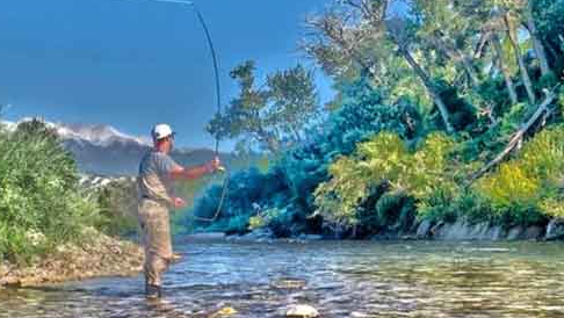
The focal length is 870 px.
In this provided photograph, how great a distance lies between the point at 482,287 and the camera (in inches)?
413

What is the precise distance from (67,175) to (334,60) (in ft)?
146

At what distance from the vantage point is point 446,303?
8.74 m

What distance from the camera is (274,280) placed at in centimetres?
1237

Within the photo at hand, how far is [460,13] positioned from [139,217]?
33.1 meters

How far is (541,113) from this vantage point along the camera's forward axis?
111 ft

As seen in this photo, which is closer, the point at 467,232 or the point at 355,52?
the point at 467,232

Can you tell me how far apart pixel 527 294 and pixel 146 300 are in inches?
164

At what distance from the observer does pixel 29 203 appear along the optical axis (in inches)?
485

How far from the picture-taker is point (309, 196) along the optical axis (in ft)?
145

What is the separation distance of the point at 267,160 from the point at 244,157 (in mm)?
8842

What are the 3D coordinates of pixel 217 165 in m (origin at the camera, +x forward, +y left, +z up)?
(9.58, 0.70, -0.07)

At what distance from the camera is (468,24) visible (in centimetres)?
4086

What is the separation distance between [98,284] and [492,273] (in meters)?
5.64

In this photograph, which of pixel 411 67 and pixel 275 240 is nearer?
pixel 275 240

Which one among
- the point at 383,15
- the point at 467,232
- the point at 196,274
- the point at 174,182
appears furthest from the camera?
the point at 383,15

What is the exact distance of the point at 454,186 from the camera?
31.5 m

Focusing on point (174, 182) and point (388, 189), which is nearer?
point (174, 182)

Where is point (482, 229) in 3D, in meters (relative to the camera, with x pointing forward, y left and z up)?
(29.49, -6.83, -2.40)

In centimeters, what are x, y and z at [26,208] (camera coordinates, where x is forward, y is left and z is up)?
(1217, 349, -67)

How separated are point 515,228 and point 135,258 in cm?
1631

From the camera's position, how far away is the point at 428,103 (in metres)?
43.3

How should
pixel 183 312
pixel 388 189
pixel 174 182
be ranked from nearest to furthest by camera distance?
pixel 183 312 < pixel 174 182 < pixel 388 189
